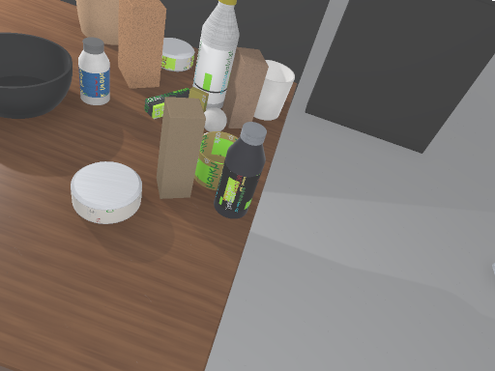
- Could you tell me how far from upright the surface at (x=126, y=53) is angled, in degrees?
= 0
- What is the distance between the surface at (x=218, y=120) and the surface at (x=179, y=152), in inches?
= 7.0
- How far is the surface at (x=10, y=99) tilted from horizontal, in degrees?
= 82
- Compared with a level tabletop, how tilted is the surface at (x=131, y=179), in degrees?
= 1
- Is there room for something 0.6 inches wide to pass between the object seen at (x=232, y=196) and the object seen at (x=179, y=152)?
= Yes.
